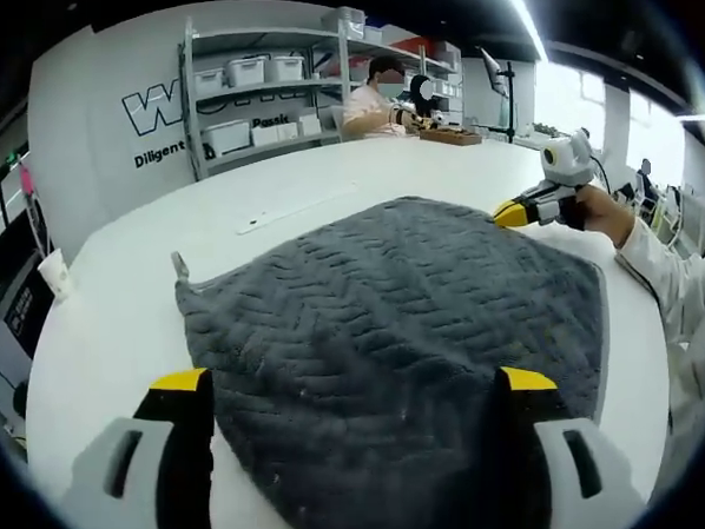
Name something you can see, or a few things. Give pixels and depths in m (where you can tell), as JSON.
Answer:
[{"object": "white table", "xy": [276, 193], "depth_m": 0.481}, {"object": "grey towel", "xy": [406, 323]}]

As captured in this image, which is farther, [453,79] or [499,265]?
[453,79]

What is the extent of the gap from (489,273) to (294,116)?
2885 mm

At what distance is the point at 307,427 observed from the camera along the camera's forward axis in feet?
0.359

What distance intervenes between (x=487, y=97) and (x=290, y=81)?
434.7 centimetres

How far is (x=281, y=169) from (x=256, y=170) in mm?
109

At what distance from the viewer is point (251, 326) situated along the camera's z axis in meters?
0.167

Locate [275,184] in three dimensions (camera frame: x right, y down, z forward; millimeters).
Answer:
(-181, -188, 544)

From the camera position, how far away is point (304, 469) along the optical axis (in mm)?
88

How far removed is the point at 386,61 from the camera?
112.4 cm

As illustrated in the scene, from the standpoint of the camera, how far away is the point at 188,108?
1.594 m

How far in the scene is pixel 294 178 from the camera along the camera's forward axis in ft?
1.895

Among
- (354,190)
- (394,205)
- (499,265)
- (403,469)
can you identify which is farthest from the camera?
(354,190)

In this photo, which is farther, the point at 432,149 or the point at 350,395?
the point at 432,149

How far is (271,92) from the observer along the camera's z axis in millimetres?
2090

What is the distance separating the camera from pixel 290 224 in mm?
350

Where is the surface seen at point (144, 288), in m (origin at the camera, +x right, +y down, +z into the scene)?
(-0.274, 0.031, 0.241)

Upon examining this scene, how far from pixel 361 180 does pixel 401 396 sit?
0.462m
